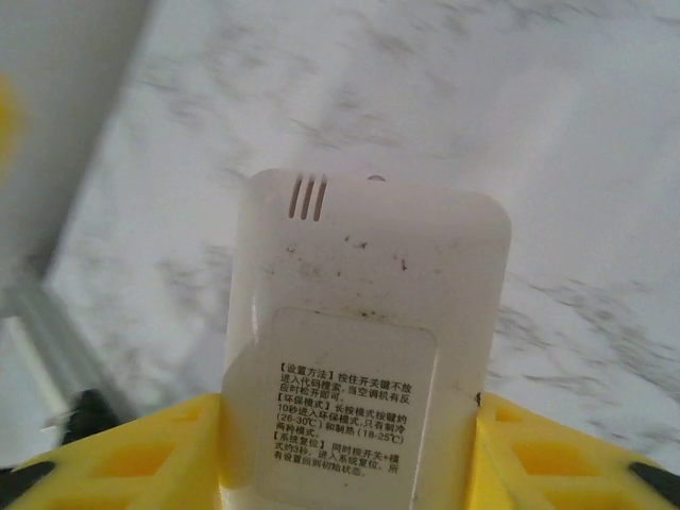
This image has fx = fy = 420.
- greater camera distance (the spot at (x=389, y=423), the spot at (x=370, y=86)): The spot at (x=370, y=86).
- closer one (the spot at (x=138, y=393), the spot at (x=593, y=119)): The spot at (x=593, y=119).
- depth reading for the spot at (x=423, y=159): 8.8in.
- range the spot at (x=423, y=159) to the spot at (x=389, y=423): 6.8in.
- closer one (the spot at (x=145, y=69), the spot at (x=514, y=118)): The spot at (x=514, y=118).
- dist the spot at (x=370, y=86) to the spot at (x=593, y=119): 4.8in.
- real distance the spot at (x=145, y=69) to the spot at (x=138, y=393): 11.4in.
